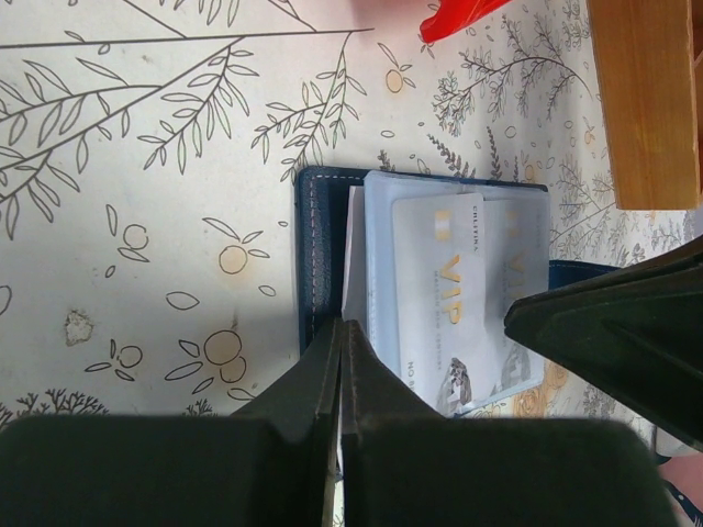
<question>Is the surface at (344, 76) further away from the camera than the surface at (129, 225)? Yes or no?</question>
<answer>Yes</answer>
<question>i need the depth for the surface at (234, 22)
(Unit: metres)</question>
<answer>0.125</answer>
<question>What's the depth of the surface at (51, 339) in this frame? (Unit: metres)</question>
<answer>0.100</answer>
<question>Give me the depth of the surface at (157, 334). (Unit: metres)</question>
<answer>0.116</answer>
<question>In the actual world, the surface at (0, 253) is how far from the surface at (234, 22)? (Unit: metres)</question>
<answer>0.080</answer>
<question>How much distance lies between the surface at (344, 76) and the surface at (129, 225), point to point? (Unit: metres)</question>
<answer>0.083</answer>
<question>The surface at (85, 320) — depth? (Unit: metres)</question>
<answer>0.105</answer>
